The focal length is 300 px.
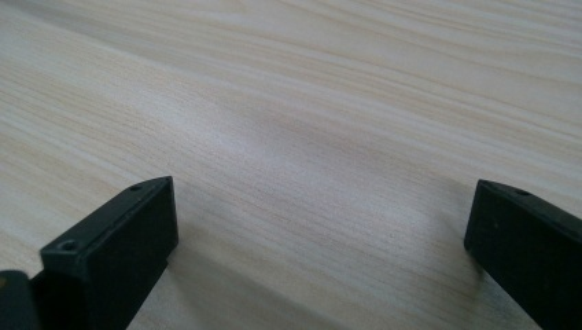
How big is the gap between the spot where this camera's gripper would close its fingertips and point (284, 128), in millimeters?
24

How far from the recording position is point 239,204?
10.5 cm

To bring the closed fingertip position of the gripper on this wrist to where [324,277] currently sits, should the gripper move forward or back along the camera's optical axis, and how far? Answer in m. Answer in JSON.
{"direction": "back", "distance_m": 0.018}

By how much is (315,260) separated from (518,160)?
86 mm

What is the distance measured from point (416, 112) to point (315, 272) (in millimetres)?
76

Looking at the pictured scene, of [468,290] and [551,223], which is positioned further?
[468,290]

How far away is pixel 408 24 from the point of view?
0.143 meters

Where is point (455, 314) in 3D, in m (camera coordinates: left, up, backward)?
(-0.050, -0.045, -0.090)

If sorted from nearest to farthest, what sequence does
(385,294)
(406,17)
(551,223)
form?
(551,223) < (385,294) < (406,17)

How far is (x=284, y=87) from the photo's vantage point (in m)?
0.127

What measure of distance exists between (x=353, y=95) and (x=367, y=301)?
7.9cm

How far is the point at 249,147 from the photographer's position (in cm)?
11.5

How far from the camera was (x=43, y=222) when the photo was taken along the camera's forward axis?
0.103 meters

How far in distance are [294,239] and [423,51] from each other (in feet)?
0.339

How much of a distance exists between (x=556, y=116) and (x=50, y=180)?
0.198 metres

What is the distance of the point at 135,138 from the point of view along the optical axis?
0.117 meters

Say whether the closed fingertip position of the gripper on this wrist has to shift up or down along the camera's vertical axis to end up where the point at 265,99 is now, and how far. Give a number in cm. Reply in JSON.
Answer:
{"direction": "up", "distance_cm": 3.4}

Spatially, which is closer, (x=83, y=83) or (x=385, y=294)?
(x=385, y=294)

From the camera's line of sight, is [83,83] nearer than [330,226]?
No

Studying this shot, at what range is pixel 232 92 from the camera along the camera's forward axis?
0.414ft

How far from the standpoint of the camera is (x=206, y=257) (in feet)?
0.320

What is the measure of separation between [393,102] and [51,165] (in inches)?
5.36

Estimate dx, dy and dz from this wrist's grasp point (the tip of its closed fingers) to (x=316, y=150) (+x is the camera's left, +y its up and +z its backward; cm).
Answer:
(-0.1, 1.2, -0.2)

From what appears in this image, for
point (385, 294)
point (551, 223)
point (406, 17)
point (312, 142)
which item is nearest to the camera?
point (551, 223)

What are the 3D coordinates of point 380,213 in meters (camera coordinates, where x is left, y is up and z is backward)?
(-0.031, -0.017, -0.103)

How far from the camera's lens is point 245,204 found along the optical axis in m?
0.105

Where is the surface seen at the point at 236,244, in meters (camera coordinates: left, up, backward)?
(0.018, -0.026, -0.099)
